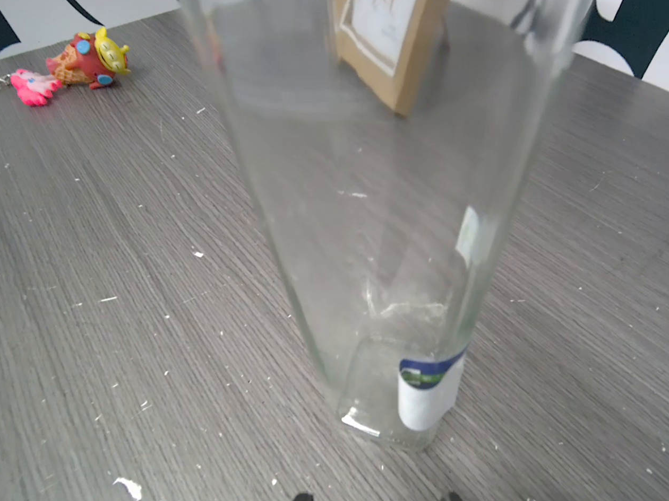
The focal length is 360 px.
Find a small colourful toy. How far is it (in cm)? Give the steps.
Pixel: (91, 58)
Opposite edges: (59, 80), (116, 44)
Apparent size = √((116 - 59)² + (80 - 44)²) = 67 px
True size ≈ 7.0 cm
Distance from the camera = focal length × true size / apparent size = 360 × 7.0 / 67 = 37.6 cm
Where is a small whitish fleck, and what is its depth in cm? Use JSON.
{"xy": [130, 484], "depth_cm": 16.3}
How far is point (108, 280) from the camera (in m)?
0.230
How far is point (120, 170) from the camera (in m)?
0.292
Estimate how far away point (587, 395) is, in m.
0.183
